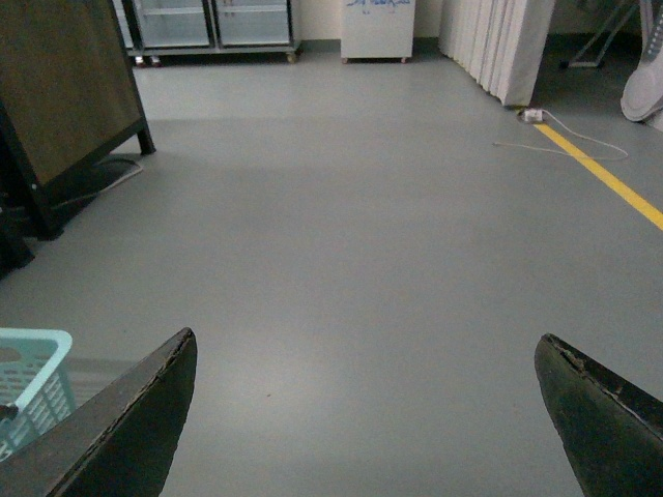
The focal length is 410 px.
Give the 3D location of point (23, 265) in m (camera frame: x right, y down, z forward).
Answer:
(-0.801, 0.031, 1.060)

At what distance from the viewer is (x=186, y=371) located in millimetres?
92

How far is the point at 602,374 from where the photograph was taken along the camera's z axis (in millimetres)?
81

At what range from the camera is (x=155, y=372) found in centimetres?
8.0

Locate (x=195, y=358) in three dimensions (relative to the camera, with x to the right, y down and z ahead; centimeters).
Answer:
(-3.3, 2.6, 10.0)

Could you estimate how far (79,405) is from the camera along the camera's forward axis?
71.5 cm

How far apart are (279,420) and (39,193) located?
960 millimetres

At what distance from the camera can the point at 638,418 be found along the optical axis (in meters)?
0.070

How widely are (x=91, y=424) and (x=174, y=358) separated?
20mm

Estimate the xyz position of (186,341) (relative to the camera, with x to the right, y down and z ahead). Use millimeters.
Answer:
(-32, 20, 92)

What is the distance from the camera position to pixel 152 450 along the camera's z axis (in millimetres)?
79

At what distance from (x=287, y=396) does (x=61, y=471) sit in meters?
0.701

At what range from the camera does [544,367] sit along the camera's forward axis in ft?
0.314

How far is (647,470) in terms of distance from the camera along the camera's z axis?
0.225 ft

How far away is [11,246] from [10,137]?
0.278 meters

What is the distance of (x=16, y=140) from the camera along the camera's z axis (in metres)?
1.052
